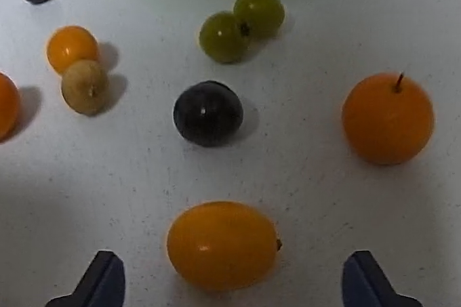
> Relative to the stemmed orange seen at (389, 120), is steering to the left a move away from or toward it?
Away from.
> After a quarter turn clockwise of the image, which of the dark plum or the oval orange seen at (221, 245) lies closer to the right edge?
The dark plum.
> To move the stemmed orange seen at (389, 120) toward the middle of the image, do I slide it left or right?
Left.
